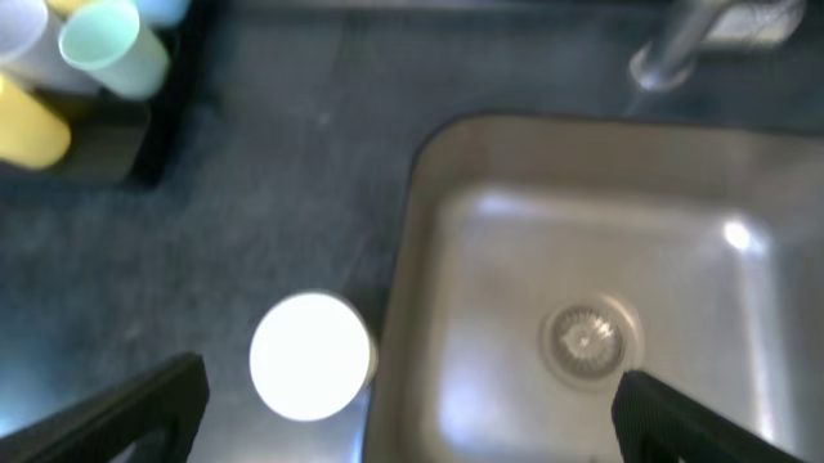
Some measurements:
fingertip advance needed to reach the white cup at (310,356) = 11.7 cm
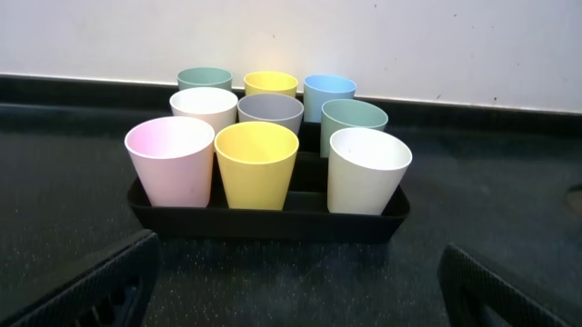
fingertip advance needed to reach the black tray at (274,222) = 14.3 cm
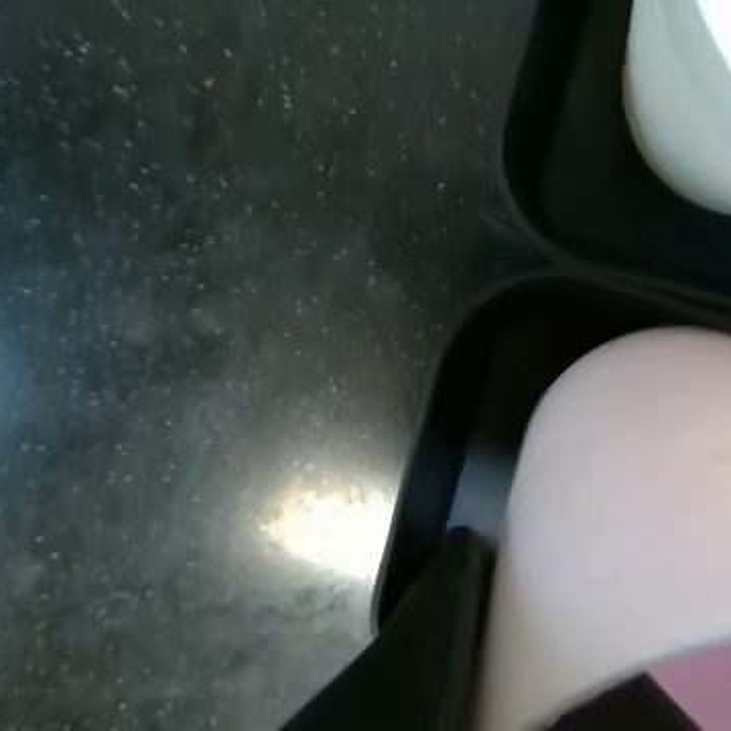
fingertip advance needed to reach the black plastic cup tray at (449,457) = 5.6 cm
